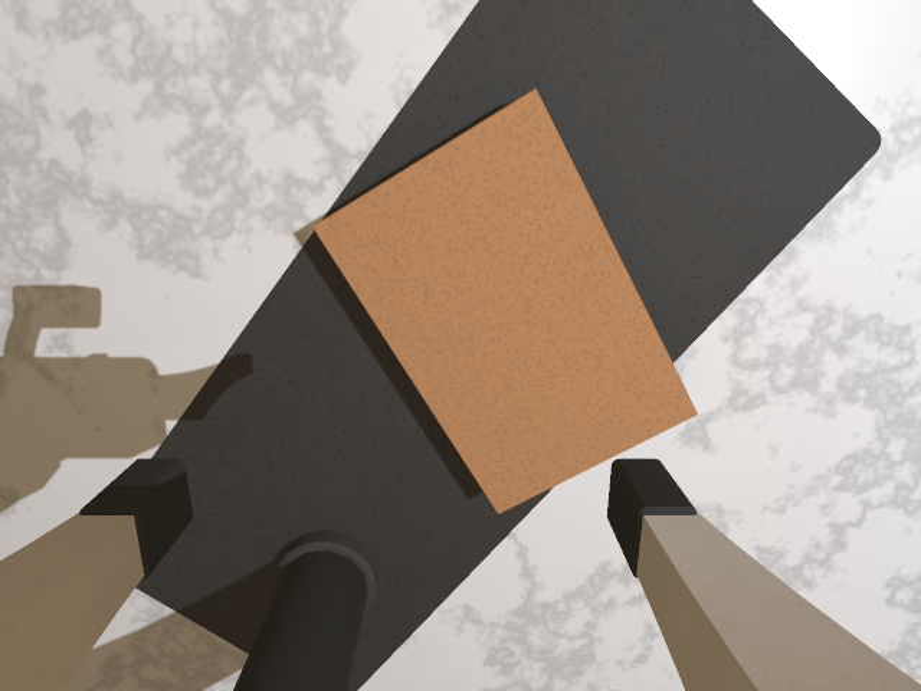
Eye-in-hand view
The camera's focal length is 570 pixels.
- What lateral correction lines the TCP up with the box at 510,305? Spell it out.
- Right: five centimetres.
- Where is the spot at 623,20 left-right relative to the gripper fingers, and how far? Spell it out.
- Right: thirteen centimetres.
- tool tip to the spot at 737,28, distance please
Spell it out.
- Forty-two centimetres.
- Compute the displacement from the fingertips to the spot at 669,238 in the end-effector frame. Spell it out.
- Right: seventeen centimetres, then up: one centimetre, then forward: thirty-four centimetres.
